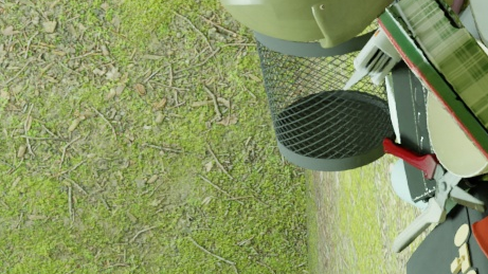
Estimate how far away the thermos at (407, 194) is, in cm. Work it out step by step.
Edge pixels: (389, 169), (430, 200)
True span across the line of sight ≈ 6.0 cm
Apparent span = √((430 - 389)² + (200 - 169)²) = 51 px
Focal length ≈ 970 px
Distance from the camera = focal length · true span / apparent span = 970 · 6.0 / 51 = 114.1 cm
